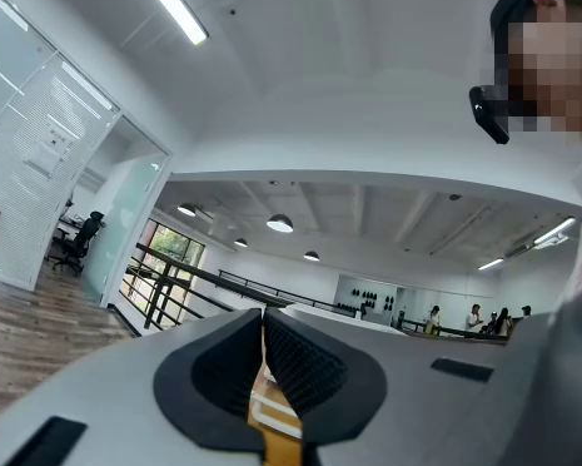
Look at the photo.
Estimate the distance between the camera and the surface at (x=242, y=67). [metres] 2.02m.
Tell me the distance between the camera and the surface at (x=383, y=201). [metres] 4.72m.
Checking: how far is the surface at (x=306, y=119) from my camera right now (metres)? 2.05m.
Checking: how far is the surface at (x=264, y=207) from my camera right now (metres)? 6.29m.
Let me check the distance from the surface at (x=264, y=207) to the surface at (x=306, y=119). [metres] 4.40m.
